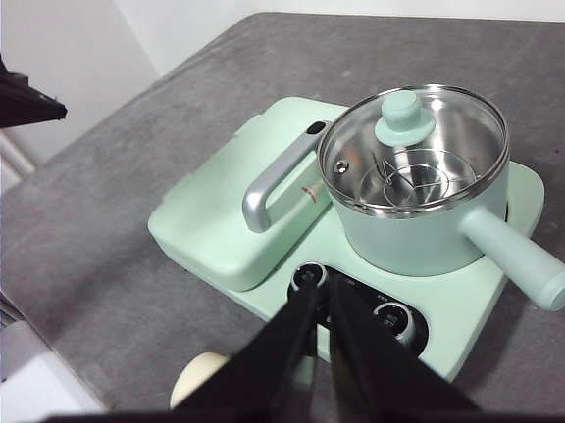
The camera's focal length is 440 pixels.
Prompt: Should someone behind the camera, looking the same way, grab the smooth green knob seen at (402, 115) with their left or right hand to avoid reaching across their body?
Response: right

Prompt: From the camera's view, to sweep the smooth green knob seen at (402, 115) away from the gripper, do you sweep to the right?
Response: yes

